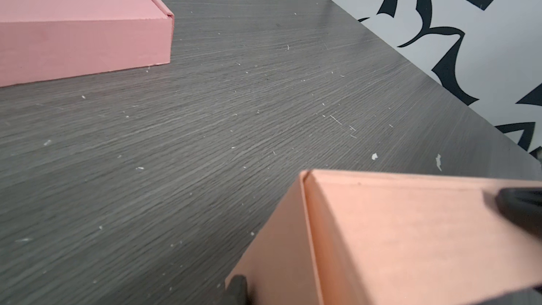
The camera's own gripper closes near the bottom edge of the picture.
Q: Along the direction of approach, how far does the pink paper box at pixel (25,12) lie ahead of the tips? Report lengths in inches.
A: 4.2 in
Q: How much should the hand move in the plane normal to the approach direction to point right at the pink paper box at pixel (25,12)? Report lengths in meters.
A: 0.147 m to the left / 0.090 m up
